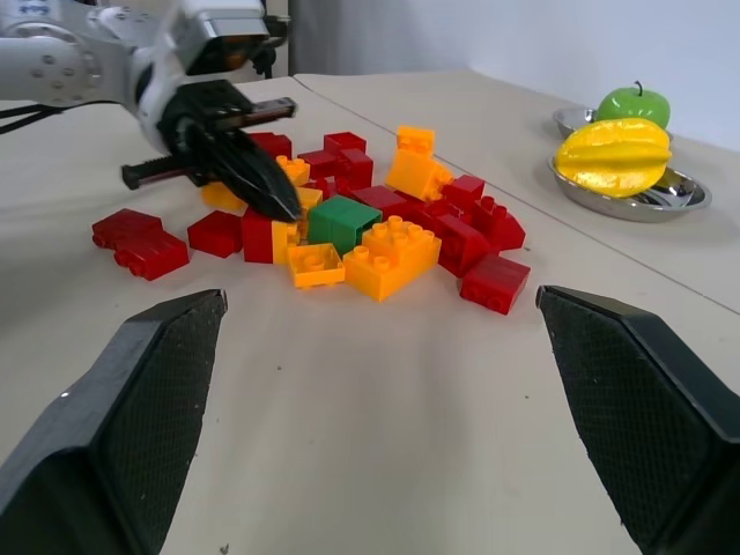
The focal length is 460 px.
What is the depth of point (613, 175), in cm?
40.6
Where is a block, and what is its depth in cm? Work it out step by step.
Location: (494, 282)
Edge pixels: (468, 271), (519, 292)
Size in pixels = sqrt((519 - 468)**2 + (292 - 271)**2) = 55 px
Actual size ~ 3.2 cm
Depth = focal length * actual size / size in pixels = 460 * 3.2 / 55 = 26.8 cm
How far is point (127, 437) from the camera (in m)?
0.06
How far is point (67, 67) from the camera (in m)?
0.28
